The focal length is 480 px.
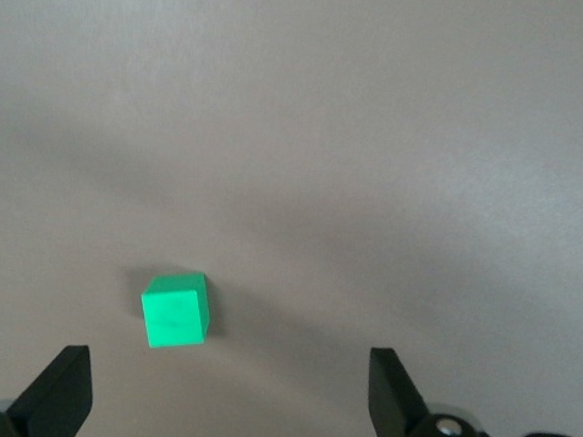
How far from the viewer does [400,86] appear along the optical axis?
10.94 inches

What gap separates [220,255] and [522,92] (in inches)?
8.03

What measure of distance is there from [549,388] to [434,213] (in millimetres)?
140

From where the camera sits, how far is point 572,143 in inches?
11.40

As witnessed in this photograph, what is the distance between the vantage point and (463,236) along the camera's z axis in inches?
11.74

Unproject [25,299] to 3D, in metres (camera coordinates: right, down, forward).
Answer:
(-0.170, 0.052, 0.292)

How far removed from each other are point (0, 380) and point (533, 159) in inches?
14.35

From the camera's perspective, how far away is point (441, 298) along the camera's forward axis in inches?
12.02

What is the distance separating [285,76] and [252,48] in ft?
0.082

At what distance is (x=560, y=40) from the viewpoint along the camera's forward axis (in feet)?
0.909

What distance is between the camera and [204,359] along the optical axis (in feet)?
1.005

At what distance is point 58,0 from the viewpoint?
258 millimetres

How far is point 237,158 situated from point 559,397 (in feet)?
0.846

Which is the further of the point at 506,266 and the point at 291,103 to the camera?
the point at 506,266

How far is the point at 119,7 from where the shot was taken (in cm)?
26.1

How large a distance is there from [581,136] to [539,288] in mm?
96

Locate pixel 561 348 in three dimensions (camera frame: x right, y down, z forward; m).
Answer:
(0.171, 0.083, 0.315)

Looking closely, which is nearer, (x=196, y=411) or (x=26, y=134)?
(x=26, y=134)

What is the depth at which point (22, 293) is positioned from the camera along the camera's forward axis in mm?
291

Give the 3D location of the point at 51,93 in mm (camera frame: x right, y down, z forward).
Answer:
(-142, -74, 269)

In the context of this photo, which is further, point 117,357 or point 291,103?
point 117,357
